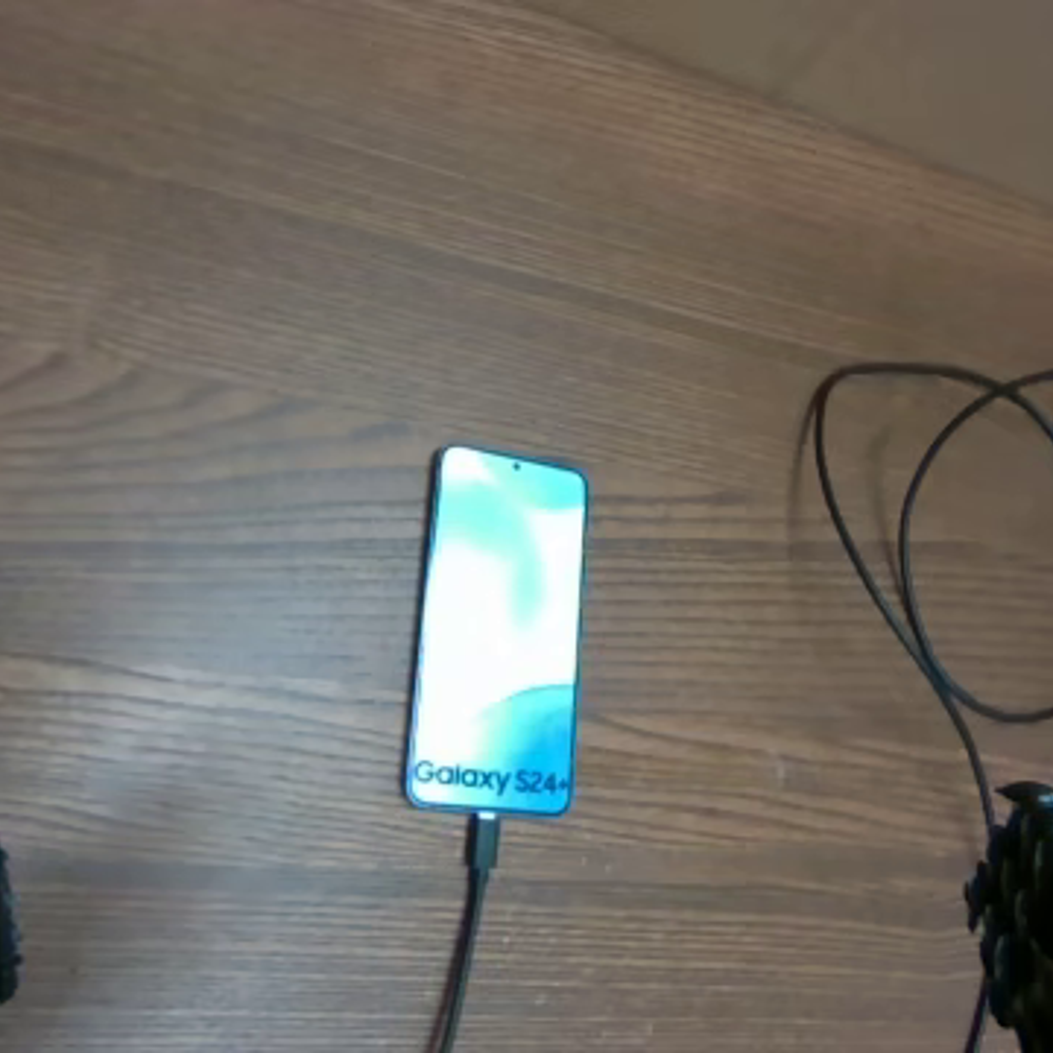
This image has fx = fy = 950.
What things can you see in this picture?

A phone, black cables, a wooden surface, and dark gripper tips

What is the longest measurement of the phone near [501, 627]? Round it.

16 cm

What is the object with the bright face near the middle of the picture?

A Galaxy S24+ smartphone

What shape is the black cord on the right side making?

It curves into loose, overlapping loops.

